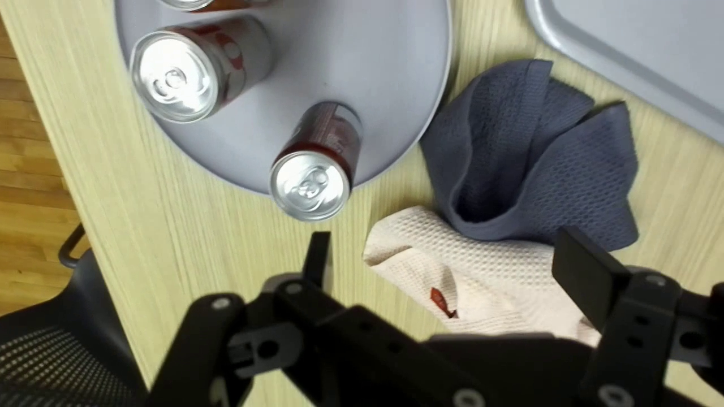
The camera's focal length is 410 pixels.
Distance from pixel (42, 71) to pixel (437, 272) in millimetres? Format: JSON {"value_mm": 399}
In this image, is the cream cloth at pixel (491, 282) over 570 millimetres away from the camera? Format: JSON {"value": false}
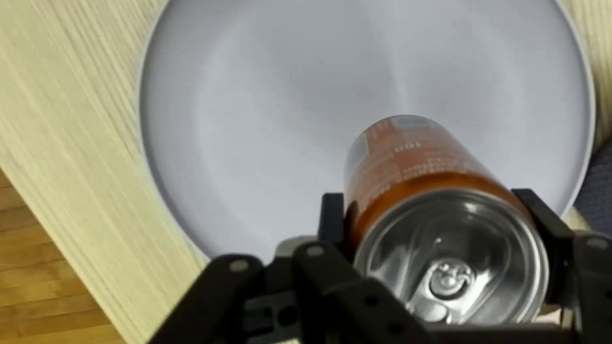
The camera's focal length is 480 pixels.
Distance from pixel (269, 68) to the round plate at pixel (295, 98) in millimetres? Format: JSON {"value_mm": 23}
In this image, is the round plate at pixel (295, 98) over 400 millimetres away from the camera? Format: JSON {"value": false}
